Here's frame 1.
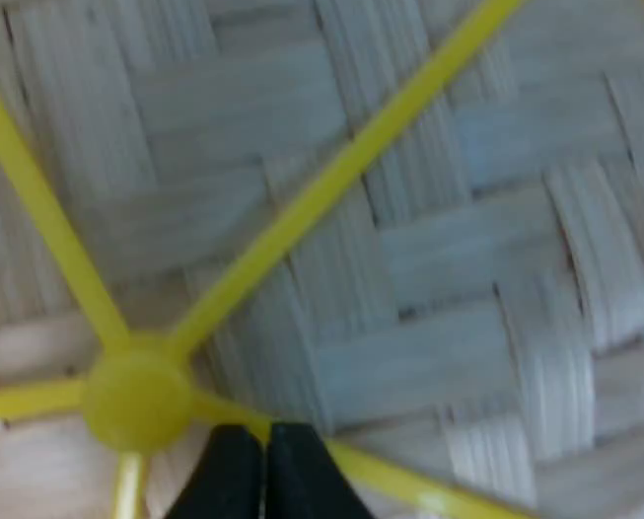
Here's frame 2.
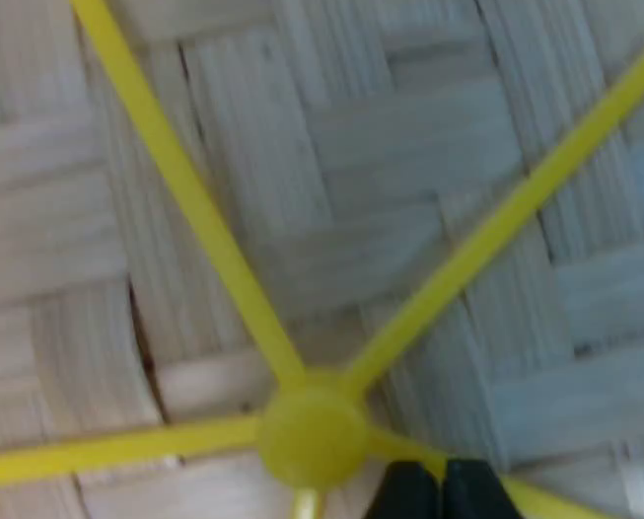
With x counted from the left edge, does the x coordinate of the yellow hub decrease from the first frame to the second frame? No.
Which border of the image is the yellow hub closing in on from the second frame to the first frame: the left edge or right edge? Left edge.
